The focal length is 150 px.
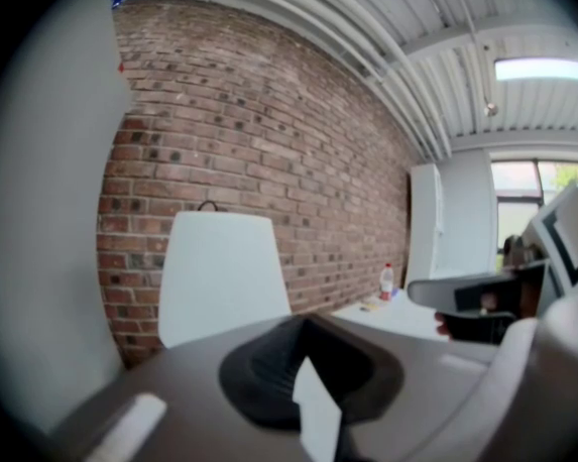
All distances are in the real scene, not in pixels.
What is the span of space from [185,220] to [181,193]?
38.9 centimetres

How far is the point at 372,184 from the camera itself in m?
0.969

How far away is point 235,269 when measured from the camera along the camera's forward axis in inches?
6.40

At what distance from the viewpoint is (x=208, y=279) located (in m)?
0.149

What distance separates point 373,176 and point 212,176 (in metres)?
1.026

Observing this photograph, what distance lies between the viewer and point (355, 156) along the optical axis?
86.9 cm

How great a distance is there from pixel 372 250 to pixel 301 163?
2.551 ft

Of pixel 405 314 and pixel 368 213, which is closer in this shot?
pixel 405 314

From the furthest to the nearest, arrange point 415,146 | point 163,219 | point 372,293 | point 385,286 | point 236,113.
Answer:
1. point 415,146
2. point 372,293
3. point 385,286
4. point 236,113
5. point 163,219

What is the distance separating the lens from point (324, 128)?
73.6cm

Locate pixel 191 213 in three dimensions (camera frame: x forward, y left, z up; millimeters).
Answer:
(159, 110, 21)

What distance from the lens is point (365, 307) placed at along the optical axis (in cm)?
64.1

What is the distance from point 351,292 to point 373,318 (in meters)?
0.346

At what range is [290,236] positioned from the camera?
650mm

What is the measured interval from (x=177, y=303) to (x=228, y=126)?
24.00 inches

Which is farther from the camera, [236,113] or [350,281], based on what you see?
[350,281]

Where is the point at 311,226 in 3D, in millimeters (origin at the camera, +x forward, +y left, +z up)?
(705, -103, 22)

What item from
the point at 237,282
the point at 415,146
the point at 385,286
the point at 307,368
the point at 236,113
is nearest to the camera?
the point at 237,282

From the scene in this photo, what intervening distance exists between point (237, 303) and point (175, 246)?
9.7 cm

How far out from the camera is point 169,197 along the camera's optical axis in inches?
16.92

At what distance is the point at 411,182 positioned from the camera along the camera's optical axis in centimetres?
141.5

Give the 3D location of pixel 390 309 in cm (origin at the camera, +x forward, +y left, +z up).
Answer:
(60.0, -49.9, -38.7)

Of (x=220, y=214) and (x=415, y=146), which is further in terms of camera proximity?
(x=415, y=146)
